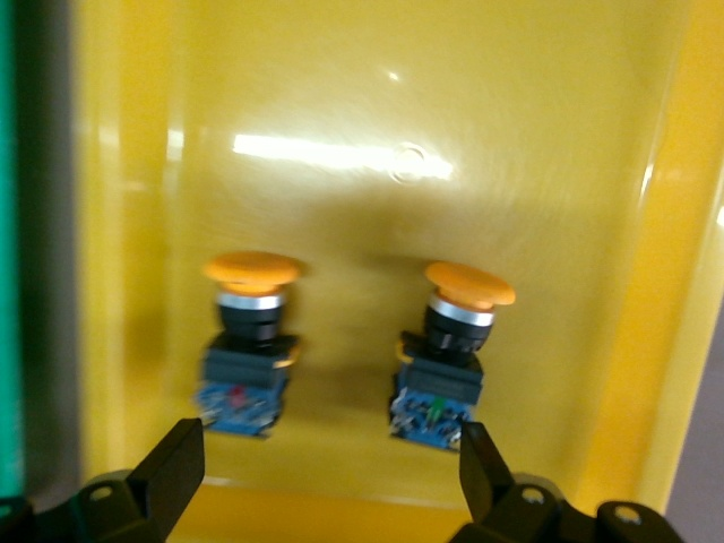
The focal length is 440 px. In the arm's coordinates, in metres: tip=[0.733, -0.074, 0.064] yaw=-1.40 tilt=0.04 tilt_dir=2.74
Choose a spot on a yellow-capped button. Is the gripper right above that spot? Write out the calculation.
Yellow-capped button: at (468, 287)
Where the gripper would land: (344, 376)
Error right in the picture ≈ 0.054 m
Error up in the picture ≈ 0.050 m
Picture right, in the arm's axes = (cos(yaw), sin(yaw)) = (cos(-1.40), sin(-1.40)) = (0.170, -0.985)
Picture up, in the arm's axes = (-sin(yaw), cos(yaw)) = (0.985, 0.170)
Move = error right · picture right + error up · picture up = 0.054 · (0.170, -0.985) + 0.050 · (0.985, 0.170) = (0.058, -0.045) m
Goal = tip + move = (0.733, -0.074) + (0.058, -0.045) = (0.791, -0.119) m
Distance to move = √(0.058² + (-0.045)²) = 0.073 m
Lined up (within 0.02 m)? 0.073 ≥ 0.02, so no
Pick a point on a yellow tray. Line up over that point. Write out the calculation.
Yellow tray: at (549, 130)
Where the gripper would land: (344, 376)
Error right in the picture ≈ 0.094 m
Error up in the picture ≈ 0.117 m
Picture right, in the arm's axes = (cos(yaw), sin(yaw)) = (cos(-1.40), sin(-1.40)) = (0.170, -0.985)
Picture up, in the arm's axes = (-sin(yaw), cos(yaw)) = (0.985, 0.170)
Move = error right · picture right + error up · picture up = 0.094 · (0.170, -0.985) + 0.117 · (0.985, 0.170) = (0.131, -0.073) m
Goal = tip + move = (0.733, -0.074) + (0.131, -0.073) = (0.864, -0.147) m
Distance to move = √(0.131² + (-0.073)²) = 0.150 m
Lined up before moving (within 0.02 m)? 0.150 ≥ 0.02, so no
